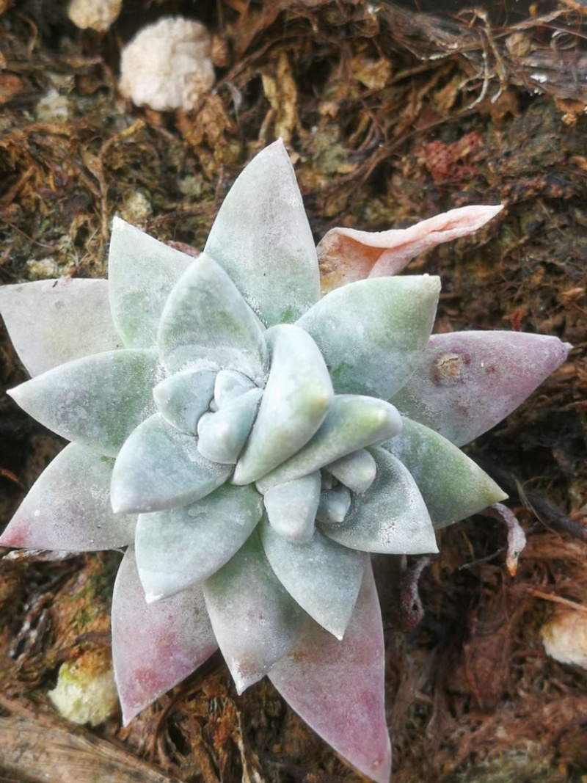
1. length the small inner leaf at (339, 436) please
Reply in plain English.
Tip to tip, the small inner leaf at (339, 436) measures about 21 mm.
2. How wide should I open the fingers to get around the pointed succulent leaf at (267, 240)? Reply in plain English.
A gripper closing on the pointed succulent leaf at (267, 240) needs an opening of about 17 mm.
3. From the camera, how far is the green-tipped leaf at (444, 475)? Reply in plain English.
In camera coordinates, the green-tipped leaf at (444, 475) has a depth of 138 mm.
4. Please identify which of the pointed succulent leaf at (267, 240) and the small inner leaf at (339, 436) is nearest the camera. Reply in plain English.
The nearer to the camera, of the pointed succulent leaf at (267, 240) and the small inner leaf at (339, 436), is the small inner leaf.
